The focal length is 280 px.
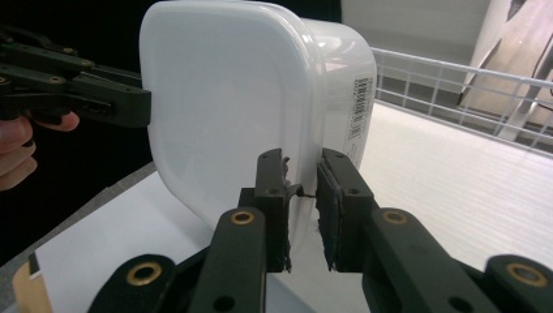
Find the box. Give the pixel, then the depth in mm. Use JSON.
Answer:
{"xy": [248, 103], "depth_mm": 133}

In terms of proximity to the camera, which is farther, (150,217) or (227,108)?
(150,217)

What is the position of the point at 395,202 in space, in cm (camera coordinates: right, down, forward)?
(8.3, 3.2, 19.6)

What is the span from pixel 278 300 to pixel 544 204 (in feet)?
0.93

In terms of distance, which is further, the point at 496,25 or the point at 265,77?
the point at 496,25

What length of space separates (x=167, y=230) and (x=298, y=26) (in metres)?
0.43

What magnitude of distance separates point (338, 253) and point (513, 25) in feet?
8.80

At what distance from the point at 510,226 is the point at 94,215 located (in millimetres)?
576

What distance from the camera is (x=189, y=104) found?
0.17 m

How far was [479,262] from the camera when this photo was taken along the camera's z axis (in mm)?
163

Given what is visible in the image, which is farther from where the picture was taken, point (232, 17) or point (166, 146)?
point (166, 146)

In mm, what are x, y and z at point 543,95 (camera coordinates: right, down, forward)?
(1372, -310, 1447)

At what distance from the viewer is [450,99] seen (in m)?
1.59

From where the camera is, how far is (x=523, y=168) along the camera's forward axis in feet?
0.67

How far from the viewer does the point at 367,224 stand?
71 millimetres

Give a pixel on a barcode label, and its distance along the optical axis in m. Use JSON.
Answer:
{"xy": [358, 108], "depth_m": 0.132}

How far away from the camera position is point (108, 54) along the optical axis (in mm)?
991

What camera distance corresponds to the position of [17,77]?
146 millimetres

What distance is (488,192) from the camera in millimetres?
194
